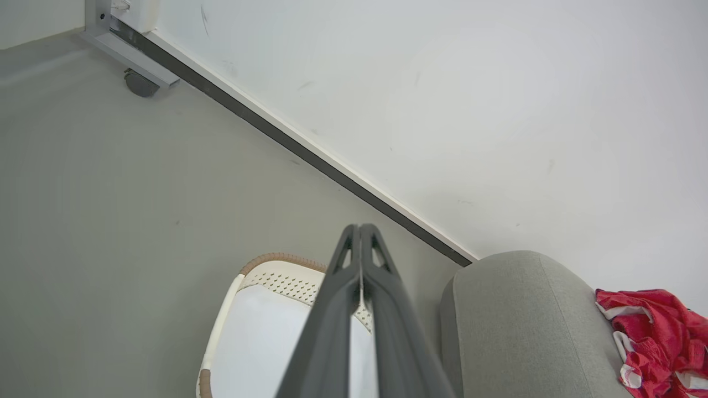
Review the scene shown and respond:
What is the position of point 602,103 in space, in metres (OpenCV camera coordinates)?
(0.556, -0.243, 0.581)

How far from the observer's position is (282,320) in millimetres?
463

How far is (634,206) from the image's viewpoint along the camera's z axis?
2.386 feet

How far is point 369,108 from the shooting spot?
0.680 m

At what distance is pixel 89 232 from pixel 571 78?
0.957 metres

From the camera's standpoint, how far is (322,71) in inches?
25.19

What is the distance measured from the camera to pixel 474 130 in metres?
0.675

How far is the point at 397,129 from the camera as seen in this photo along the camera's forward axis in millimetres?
706

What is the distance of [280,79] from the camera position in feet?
2.198

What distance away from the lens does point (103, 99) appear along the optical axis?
0.539m

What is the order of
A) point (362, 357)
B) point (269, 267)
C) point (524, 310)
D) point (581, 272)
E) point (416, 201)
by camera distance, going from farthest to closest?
point (581, 272), point (416, 201), point (524, 310), point (362, 357), point (269, 267)

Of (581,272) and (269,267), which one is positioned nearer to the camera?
(269,267)

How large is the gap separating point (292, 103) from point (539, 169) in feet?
2.238

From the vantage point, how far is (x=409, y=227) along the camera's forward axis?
921 millimetres

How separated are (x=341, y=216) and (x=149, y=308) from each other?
48.0 cm

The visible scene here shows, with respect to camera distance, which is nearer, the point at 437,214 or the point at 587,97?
the point at 587,97

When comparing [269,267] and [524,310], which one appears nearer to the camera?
[269,267]

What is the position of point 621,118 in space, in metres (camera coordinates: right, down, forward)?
(0.618, -0.214, 0.593)

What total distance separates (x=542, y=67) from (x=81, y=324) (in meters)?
0.927

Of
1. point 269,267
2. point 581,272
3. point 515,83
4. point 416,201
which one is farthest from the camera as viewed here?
point 581,272

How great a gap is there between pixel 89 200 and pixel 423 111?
0.695 meters

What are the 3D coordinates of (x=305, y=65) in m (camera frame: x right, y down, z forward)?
(-0.116, -0.348, 0.638)

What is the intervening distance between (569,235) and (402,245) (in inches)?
20.72
